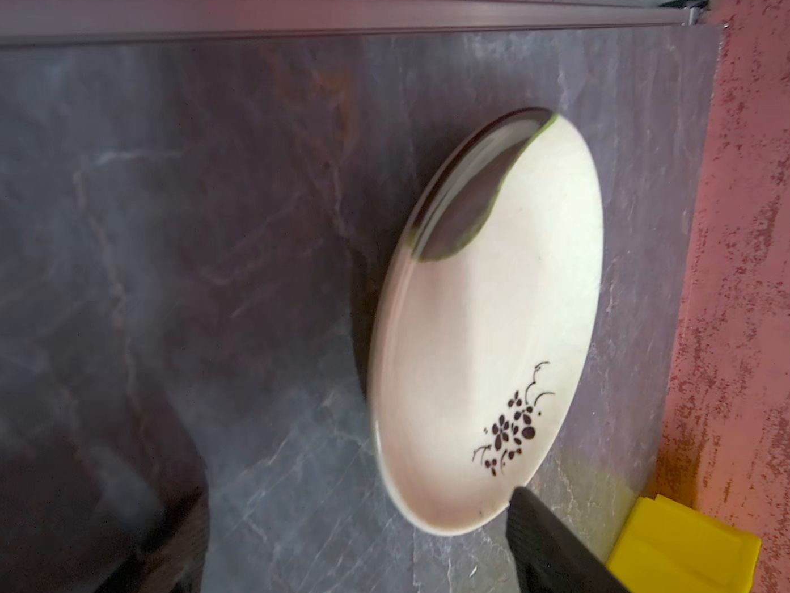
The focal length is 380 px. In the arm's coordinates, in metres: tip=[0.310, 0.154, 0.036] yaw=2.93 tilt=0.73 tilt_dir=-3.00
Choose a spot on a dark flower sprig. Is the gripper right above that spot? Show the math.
Dark flower sprig: pixel (502, 432)
Spot straight below the gripper: (301, 454)
Error right in the image ≈ 0.105 m
Error up in the image ≈ -0.033 m (as if seen from straight overhead; perspective puts the point's pixel above the landing spot)
Image right, in the arm's axes = (cos(yaw), sin(yaw)) = (cos(2.93), sin(2.93)) = (-0.978, 0.210)
Image up, in the arm's axes = (-sin(yaw), cos(yaw)) = (-0.210, -0.978)
Move = error right × image right + error up × image up = 0.105 × (-0.978, 0.210) + (-0.033) × (-0.210, -0.978) = (-0.096, 0.054) m
Target = tip + move = (0.310, 0.154) + (-0.096, 0.054) = (0.214, 0.208) m
Distance to move = √((-0.096)² + 0.054²) = 0.110 m
Lined up (within 0.02 m)? 0.110 ≥ 0.02, so no
